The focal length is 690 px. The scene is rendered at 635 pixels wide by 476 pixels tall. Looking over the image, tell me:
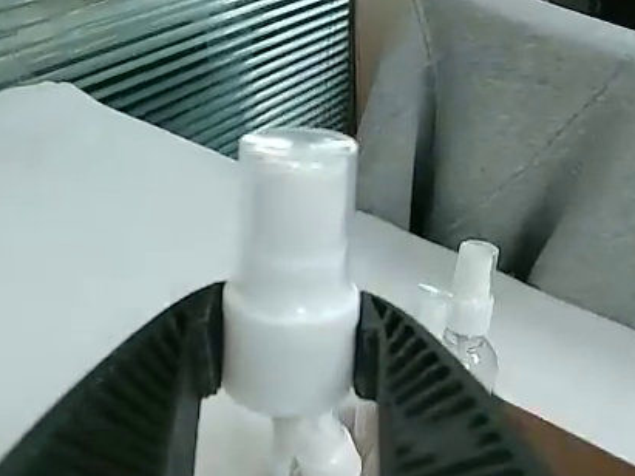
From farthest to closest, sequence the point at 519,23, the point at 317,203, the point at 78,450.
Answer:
1. the point at 519,23
2. the point at 317,203
3. the point at 78,450

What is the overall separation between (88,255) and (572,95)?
1.292 feet

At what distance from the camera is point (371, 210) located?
1.981ft

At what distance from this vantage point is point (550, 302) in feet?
1.82

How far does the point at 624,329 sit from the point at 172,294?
0.35m

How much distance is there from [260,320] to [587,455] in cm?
30.4

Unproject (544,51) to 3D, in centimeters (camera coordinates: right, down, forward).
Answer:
(14.8, -12.1, 45.6)

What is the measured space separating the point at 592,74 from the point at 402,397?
1.274 feet

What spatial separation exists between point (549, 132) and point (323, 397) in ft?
1.25

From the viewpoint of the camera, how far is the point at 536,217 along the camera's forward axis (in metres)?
0.51

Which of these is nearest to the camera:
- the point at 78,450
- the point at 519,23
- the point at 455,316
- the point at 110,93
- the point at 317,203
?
the point at 78,450

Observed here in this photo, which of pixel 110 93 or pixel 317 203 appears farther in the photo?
pixel 110 93

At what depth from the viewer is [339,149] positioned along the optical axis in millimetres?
125

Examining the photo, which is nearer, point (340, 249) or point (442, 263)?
point (340, 249)

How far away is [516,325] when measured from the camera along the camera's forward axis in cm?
53.4

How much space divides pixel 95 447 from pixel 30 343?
435 millimetres

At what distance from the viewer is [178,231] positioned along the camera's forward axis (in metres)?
0.62

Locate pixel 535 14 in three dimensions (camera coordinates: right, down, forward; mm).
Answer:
(144, -148, 464)

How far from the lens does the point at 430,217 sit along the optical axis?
59.7cm

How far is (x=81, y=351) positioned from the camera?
1.600ft

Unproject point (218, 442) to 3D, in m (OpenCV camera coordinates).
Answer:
(-0.061, 0.125, 0.427)

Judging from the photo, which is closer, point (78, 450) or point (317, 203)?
point (78, 450)

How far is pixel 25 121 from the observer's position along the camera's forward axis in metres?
0.80
